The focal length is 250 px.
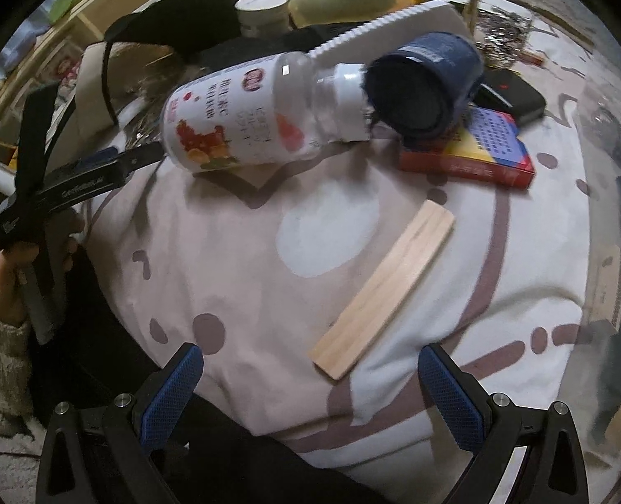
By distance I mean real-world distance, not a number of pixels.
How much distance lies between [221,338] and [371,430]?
0.093 m

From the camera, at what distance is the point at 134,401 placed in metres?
0.059

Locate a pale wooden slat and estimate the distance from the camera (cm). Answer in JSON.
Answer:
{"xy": [382, 289], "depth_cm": 11.1}

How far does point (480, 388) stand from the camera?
0.214ft

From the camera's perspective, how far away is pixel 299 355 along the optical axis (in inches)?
4.60

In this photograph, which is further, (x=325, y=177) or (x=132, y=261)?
(x=132, y=261)

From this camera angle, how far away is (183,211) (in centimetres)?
16.7

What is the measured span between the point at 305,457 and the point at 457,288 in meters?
0.115

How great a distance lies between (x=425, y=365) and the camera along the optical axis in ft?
0.309

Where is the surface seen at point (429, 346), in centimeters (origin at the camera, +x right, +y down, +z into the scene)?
(5.2, 4.1, 9.8)

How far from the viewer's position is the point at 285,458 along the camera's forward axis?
9.9 centimetres

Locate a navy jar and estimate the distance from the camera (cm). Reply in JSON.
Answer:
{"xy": [426, 87], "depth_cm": 9.2}

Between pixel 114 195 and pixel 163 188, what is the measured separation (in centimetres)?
8.9

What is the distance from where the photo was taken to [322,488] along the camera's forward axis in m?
0.085

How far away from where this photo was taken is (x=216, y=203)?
160 mm

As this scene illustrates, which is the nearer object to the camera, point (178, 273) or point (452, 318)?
point (452, 318)

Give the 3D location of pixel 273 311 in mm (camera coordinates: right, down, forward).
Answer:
(-19, 30, 127)

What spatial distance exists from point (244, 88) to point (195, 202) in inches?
3.55
